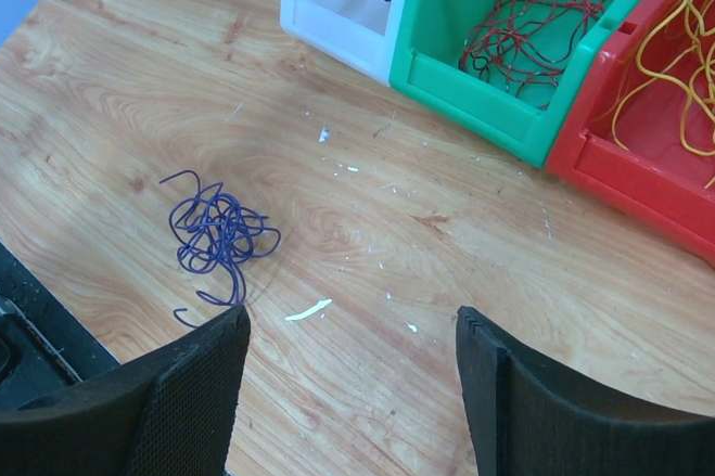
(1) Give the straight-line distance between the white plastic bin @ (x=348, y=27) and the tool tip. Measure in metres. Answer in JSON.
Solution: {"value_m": 0.256}
